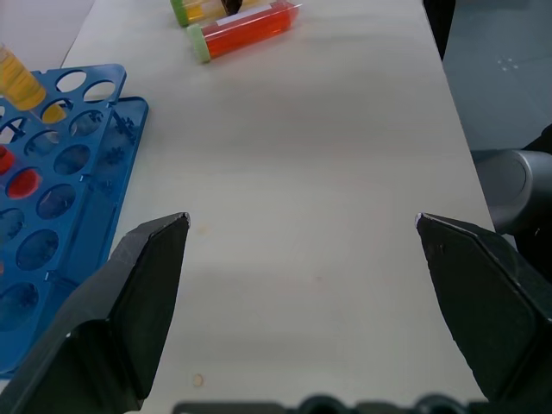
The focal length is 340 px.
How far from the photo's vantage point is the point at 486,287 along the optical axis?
71 mm

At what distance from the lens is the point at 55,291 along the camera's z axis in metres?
0.192

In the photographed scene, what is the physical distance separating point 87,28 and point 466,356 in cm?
51.8

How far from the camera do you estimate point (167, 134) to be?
1.017ft

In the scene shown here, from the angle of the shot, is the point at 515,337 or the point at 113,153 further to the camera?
the point at 113,153

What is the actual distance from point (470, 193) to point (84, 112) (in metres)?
0.295

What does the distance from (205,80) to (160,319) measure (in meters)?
0.303

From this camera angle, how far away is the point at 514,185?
363 mm

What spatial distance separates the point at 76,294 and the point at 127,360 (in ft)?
0.052

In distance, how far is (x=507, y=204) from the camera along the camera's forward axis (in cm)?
37.0

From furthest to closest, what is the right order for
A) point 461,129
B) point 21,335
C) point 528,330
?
point 461,129
point 21,335
point 528,330

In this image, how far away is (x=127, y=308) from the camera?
0.062 meters

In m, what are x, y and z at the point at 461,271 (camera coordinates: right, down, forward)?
(0.045, 0.015, 0.081)

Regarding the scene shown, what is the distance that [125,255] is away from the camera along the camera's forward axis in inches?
2.78

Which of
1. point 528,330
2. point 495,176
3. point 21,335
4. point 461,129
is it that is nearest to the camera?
point 528,330

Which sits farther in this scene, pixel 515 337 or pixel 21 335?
pixel 21 335

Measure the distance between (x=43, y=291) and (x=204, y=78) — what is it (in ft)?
0.787

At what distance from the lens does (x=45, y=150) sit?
0.851ft

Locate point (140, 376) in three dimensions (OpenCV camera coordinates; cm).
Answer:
(-2.7, 3.4, 6.8)

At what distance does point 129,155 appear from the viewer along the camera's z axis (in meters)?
0.287

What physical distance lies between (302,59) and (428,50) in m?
0.117

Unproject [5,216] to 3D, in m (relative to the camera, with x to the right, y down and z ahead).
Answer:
(-0.185, 0.006, 0.229)
